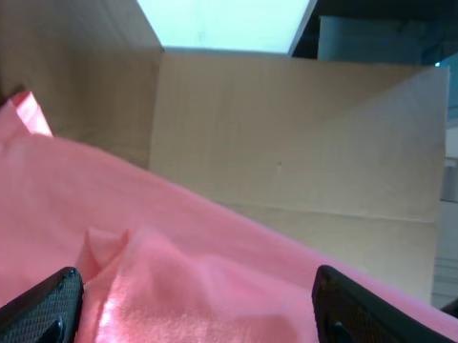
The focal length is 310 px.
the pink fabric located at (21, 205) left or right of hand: Left.
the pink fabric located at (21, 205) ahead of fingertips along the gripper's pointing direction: 4 inches.
